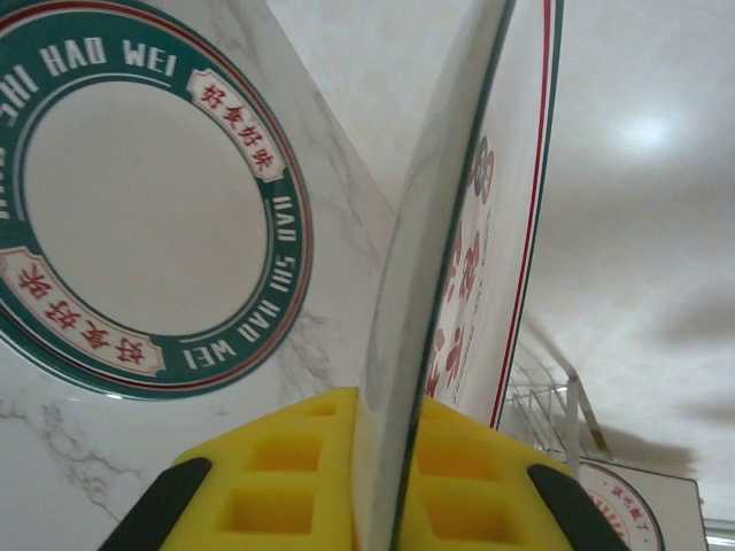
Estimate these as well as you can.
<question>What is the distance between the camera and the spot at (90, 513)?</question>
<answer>19.5cm.</answer>
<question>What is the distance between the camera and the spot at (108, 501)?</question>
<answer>20.2cm.</answer>
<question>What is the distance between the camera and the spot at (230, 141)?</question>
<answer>26.4cm.</answer>
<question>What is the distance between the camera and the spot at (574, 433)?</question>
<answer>55.3cm.</answer>
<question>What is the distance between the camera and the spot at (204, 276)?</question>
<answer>23.7cm.</answer>
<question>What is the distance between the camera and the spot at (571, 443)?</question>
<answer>54.9cm.</answer>
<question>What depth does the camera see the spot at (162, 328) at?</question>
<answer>21.3cm.</answer>
